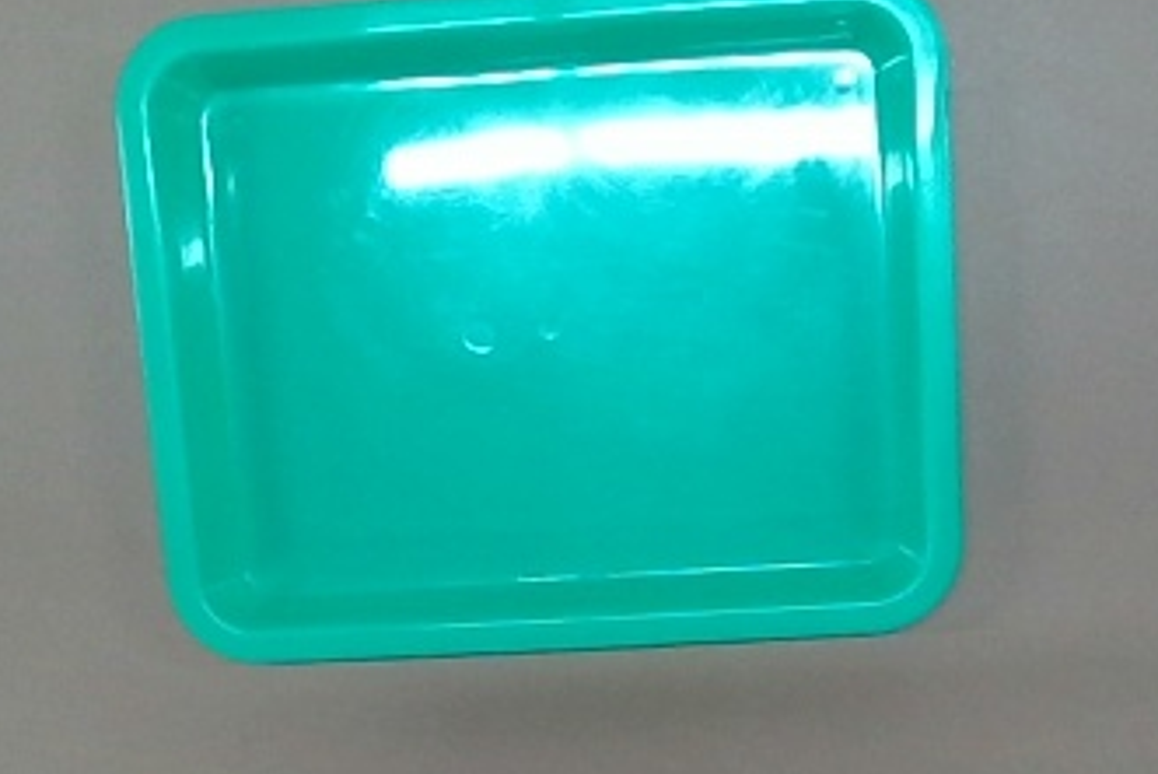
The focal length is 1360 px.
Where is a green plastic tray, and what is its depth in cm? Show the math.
Pixel: (551, 323)
Opposite edges: (144, 351), (953, 293)
Apparent size = √((953 - 144)² + (351 - 293)²) = 811 px
True size ≈ 32.7 cm
Depth = focal length × true size / apparent size = 1360 × 32.7 / 811 = 54.8 cm
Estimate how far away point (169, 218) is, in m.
0.551
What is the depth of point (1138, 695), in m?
0.585
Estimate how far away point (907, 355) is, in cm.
55.2
